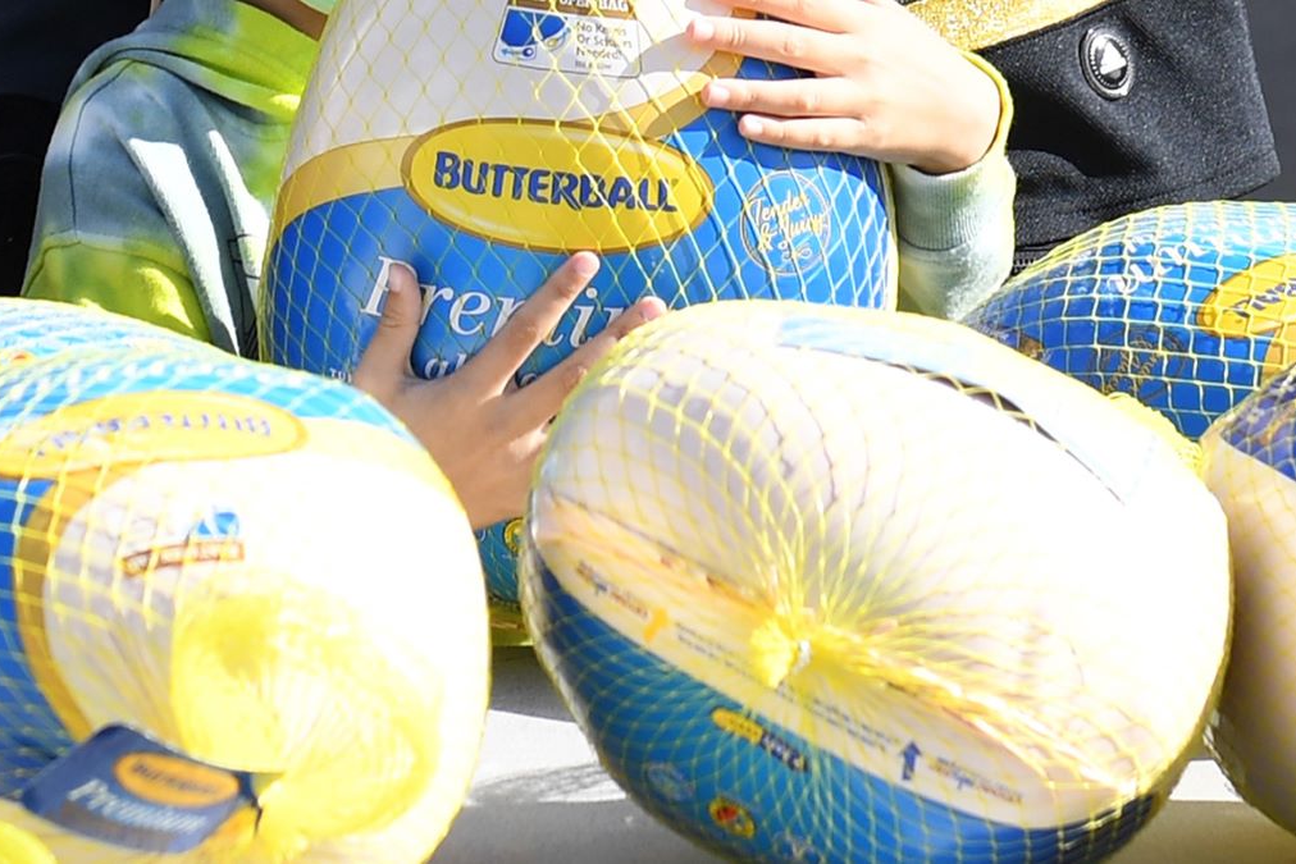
What's the depth of pixel (792,346) in this frame?
A. 1.830 metres
B. 2.883 metres
C. 1.162 metres

C. 1.162 metres

What's the depth of the turkey in yellow netting @ (871,590) in this frame?
A. 0.787 metres
B. 1.108 metres

B. 1.108 metres

What's the depth of the yellow oval label @ (145,434) in this frame?
A. 1.100 metres
B. 0.721 metres
C. 1.680 metres
D. 0.472 metres

A. 1.100 metres

What's the depth of pixel (703,734) in this frame?
A. 1.158 metres
B. 2.516 metres
C. 0.533 metres
D. 0.245 metres

A. 1.158 metres

What's the depth of pixel (480,332) in this frame?
A. 0.668 metres
B. 1.426 metres

B. 1.426 metres

What's the depth of pixel (1278,278) in this frame?
A. 0.880 metres
B. 0.551 metres
C. 0.345 metres
D. 1.405 metres

D. 1.405 metres

distance from pixel (703,734) to the yellow oval label @ (145,434)?
A. 0.237 metres
B. 0.162 metres
C. 0.346 metres
D. 0.506 metres

A. 0.237 metres

